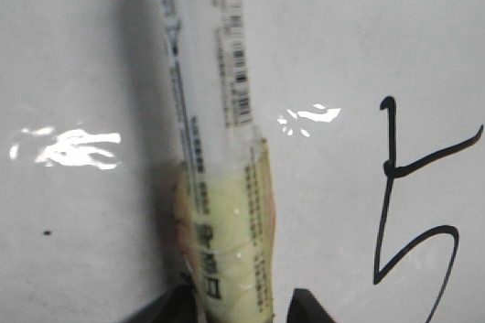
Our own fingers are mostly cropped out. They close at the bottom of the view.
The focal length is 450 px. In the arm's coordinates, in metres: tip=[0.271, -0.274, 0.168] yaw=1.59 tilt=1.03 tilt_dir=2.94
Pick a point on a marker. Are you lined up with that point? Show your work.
Marker: at (225, 210)
Spot straight below the gripper: (239, 320)
Gap right in the image ≈ -0.015 m
Gap up in the image ≈ 0.012 m
Image right, in the arm's axes = (cos(yaw), sin(yaw)) = (cos(1.59), sin(1.59)) = (-0.019, 1.000)
Image up, in the arm's axes = (-sin(yaw), cos(yaw)) = (-1.000, -0.019)
Move = gap right × image right + gap up × image up = -0.015 × (-0.019, 1.000) + 0.012 × (-1.000, -0.019) = (-0.012, -0.015) m
Goal = tip + move = (0.271, -0.274) + (-0.012, -0.015) = (0.259, -0.289) m
Length of the move = √((-0.012)² + (-0.015)²) = 0.019 m
Lined up (within 0.02 m)? 0.019 < 0.02, so yes
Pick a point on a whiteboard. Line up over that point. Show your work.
Whiteboard: at (64, 151)
Spot straight below the gripper: (239, 320)
Gap right in the image ≈ -0.051 m
Gap up in the image ≈ 0.024 m
Image right, in the arm's axes = (cos(yaw), sin(yaw)) = (cos(1.59), sin(1.59)) = (-0.019, 1.000)
Image up, in the arm's axes = (-sin(yaw), cos(yaw)) = (-1.000, -0.019)
Move = gap right × image right + gap up × image up = -0.051 × (-0.019, 1.000) + 0.024 × (-1.000, -0.019) = (-0.023, -0.051) m
Goal = tip + move = (0.271, -0.274) + (-0.023, -0.051) = (0.248, -0.325) m
Length of the move = √((-0.023)² + (-0.051)²) = 0.056 m
Lined up before the move (within 0.02 m)? 0.056 ≥ 0.02, so no
